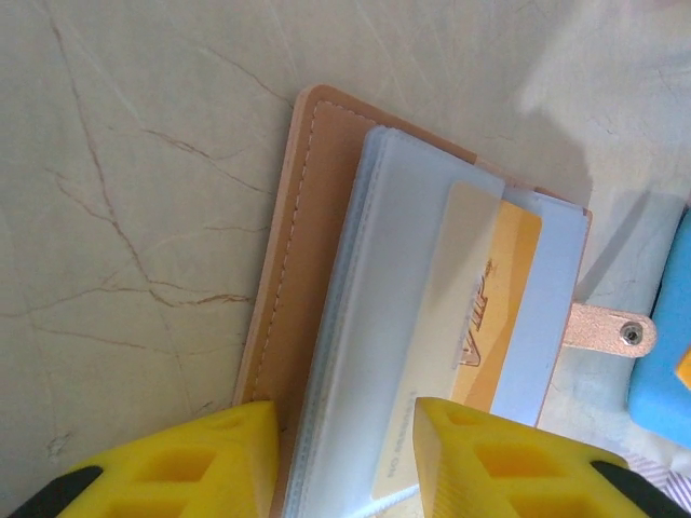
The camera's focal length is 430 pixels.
range the point at (624, 280) to the point at (239, 52) (m): 0.271
closer to viewer the point at (624, 280) vs the point at (239, 52): point at (239, 52)
closest between the point at (604, 245) and the point at (321, 97): point at (321, 97)
far object the point at (519, 237) vs the point at (138, 436): point at (519, 237)
the point at (501, 23) depth (from camera) (m): 0.122
